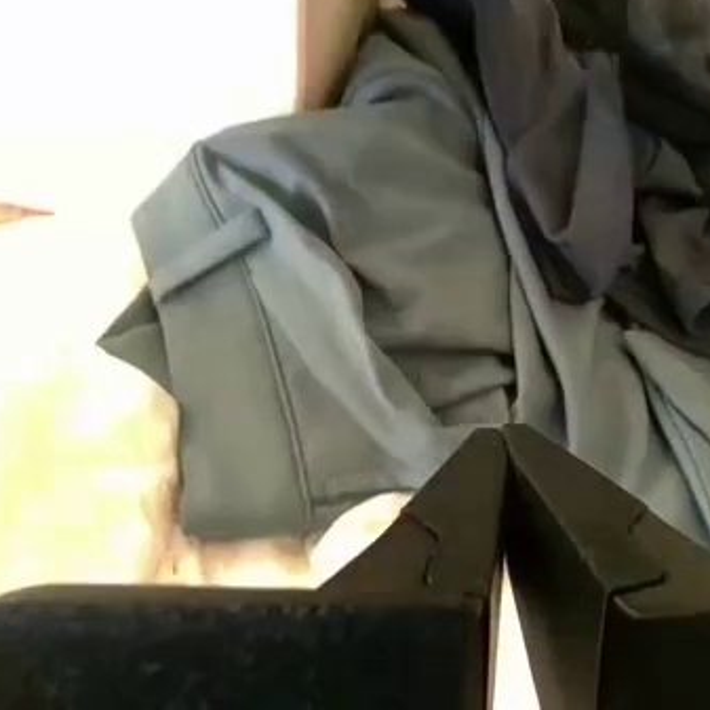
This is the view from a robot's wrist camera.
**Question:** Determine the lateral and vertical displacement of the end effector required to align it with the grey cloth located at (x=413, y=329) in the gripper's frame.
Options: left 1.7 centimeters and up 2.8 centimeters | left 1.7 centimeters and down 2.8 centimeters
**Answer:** left 1.7 centimeters and down 2.8 centimeters

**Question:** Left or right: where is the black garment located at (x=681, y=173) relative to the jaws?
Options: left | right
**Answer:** right

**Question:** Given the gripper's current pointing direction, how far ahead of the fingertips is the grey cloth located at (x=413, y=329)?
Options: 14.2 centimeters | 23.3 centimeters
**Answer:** 14.2 centimeters

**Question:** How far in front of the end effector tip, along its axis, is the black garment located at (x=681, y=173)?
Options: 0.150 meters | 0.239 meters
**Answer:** 0.239 meters

